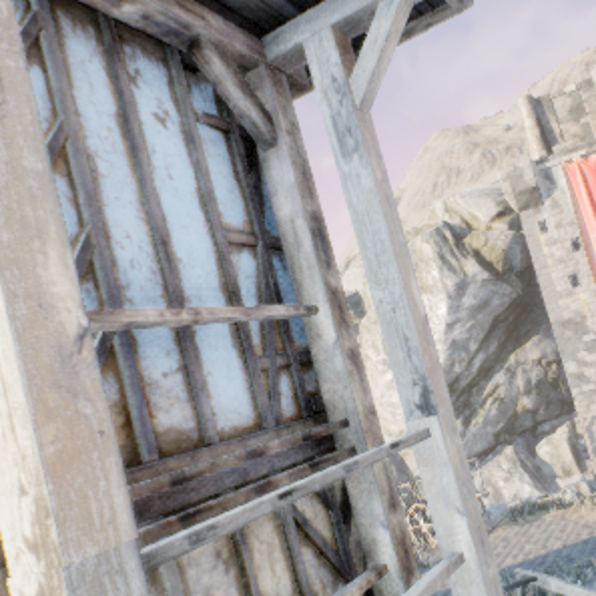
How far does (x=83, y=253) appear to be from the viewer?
143 inches

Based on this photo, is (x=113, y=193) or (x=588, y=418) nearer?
(x=113, y=193)

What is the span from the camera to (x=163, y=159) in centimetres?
440

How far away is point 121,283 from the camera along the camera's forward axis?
12.4 ft

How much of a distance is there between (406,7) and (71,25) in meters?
2.10

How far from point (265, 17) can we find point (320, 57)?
0.49 metres

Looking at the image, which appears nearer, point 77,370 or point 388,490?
point 77,370

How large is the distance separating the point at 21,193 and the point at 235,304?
2.25 m

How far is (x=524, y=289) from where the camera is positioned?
36405 mm

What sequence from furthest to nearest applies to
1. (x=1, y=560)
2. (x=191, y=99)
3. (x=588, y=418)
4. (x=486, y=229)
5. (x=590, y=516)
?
1. (x=486, y=229)
2. (x=588, y=418)
3. (x=590, y=516)
4. (x=191, y=99)
5. (x=1, y=560)

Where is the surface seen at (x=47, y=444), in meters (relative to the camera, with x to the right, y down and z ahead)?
(-0.70, 0.44, 2.04)

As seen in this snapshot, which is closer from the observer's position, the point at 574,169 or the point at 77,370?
the point at 77,370

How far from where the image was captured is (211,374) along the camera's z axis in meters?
4.10

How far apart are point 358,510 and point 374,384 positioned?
35.3 metres

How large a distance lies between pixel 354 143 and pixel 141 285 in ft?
5.78

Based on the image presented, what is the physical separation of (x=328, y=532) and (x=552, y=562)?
9364mm

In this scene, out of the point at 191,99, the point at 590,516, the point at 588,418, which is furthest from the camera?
the point at 588,418

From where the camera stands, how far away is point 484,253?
3774cm

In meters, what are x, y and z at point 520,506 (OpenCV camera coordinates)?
(6.06, 5.69, 16.33)

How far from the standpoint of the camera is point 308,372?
4.89 meters

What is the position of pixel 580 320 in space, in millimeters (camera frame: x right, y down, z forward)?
(15539, 1212, 32833)

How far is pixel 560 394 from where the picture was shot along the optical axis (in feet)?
113

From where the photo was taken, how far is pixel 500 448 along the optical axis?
34.7 m
